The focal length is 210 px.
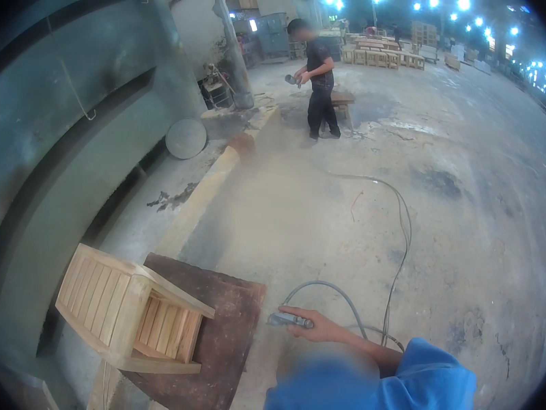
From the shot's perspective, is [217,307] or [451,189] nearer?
[217,307]

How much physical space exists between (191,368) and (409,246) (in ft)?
5.460

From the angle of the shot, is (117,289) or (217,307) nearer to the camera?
(117,289)

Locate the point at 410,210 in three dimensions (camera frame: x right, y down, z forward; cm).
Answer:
(125.3, 4.5, 161.6)

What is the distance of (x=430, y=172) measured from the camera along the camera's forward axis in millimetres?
1880

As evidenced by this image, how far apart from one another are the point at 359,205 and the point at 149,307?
1744 mm

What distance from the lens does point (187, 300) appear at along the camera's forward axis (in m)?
0.621

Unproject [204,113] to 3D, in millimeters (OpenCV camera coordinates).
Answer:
(-956, -1283, 2649)

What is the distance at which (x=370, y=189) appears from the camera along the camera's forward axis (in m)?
1.871

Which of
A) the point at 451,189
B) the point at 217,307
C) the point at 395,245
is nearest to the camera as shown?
the point at 217,307

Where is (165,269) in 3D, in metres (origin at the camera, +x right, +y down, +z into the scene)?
(-0.575, 0.346, 0.981)

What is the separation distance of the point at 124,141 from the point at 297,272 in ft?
7.774

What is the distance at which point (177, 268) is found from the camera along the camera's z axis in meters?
0.980

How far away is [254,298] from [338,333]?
49.5cm

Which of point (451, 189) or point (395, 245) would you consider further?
point (451, 189)

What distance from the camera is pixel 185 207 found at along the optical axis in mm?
1404

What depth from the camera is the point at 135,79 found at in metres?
1.712

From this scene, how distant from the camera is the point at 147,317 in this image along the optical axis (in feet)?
2.254

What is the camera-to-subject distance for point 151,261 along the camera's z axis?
1.030 meters

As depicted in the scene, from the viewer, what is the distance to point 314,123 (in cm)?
230.5

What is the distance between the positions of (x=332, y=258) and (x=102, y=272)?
146.7 cm

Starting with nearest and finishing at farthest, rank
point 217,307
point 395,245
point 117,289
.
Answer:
point 117,289
point 217,307
point 395,245

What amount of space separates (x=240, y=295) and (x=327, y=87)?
6.852 ft
